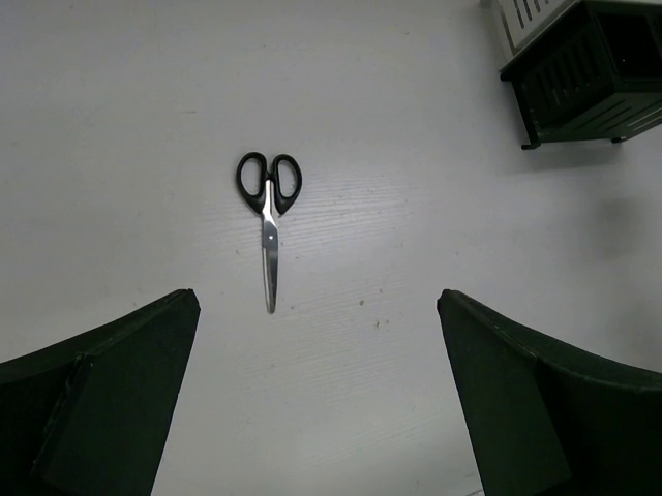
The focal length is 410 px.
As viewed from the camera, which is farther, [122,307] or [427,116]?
[427,116]

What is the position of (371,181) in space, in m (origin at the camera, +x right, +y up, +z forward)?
(0.041, 0.079, 0.440)

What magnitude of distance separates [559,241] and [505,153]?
0.129 metres

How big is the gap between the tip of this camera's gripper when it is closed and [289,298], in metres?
0.239

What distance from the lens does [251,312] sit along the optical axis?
371 millimetres

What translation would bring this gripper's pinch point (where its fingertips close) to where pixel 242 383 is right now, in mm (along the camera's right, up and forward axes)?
(-75, -98, 206)

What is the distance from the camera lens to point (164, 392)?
0.121 m

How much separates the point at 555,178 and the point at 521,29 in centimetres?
19.3

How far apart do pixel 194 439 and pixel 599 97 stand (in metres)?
0.514

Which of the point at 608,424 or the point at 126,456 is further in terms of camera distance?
the point at 126,456

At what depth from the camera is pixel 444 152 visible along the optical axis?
0.477 meters

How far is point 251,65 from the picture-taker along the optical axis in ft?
1.399

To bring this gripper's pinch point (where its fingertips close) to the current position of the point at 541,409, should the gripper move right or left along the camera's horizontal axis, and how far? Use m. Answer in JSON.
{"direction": "right", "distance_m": 0.047}

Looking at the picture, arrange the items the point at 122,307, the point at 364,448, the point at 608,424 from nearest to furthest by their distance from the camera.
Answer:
the point at 608,424 < the point at 122,307 < the point at 364,448

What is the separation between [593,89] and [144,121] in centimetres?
45.7

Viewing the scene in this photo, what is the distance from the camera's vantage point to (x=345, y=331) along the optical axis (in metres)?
0.394

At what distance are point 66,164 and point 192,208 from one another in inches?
4.39

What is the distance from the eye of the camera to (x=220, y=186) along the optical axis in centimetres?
38.8

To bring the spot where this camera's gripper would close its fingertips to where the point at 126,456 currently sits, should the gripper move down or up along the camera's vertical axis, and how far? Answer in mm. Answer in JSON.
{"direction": "down", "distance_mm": 34}

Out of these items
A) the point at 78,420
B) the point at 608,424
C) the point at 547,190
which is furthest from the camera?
the point at 547,190

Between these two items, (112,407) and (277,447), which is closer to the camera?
(112,407)

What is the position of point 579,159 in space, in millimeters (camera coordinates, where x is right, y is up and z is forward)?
(334, 128, 545)

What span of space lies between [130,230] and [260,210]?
11.6 cm

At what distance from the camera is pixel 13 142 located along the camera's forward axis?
34.2 centimetres

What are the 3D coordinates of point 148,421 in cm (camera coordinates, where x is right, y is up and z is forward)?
(-5.1, -4.6, 11.1)

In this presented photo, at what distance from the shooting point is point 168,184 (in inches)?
14.71

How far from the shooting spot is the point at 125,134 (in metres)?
0.372
